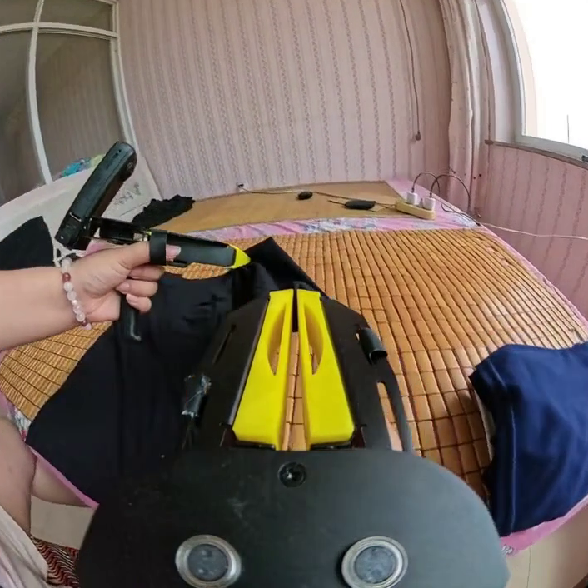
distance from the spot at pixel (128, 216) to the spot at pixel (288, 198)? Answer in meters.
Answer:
1.20 meters
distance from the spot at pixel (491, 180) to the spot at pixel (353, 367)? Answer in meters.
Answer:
1.74 meters
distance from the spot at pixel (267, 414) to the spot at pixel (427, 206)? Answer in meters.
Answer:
1.00 meters
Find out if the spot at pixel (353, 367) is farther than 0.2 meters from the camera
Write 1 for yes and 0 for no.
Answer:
0
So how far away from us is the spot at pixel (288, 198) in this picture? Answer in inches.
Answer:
49 inches
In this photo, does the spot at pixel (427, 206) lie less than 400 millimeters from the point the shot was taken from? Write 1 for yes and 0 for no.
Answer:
0
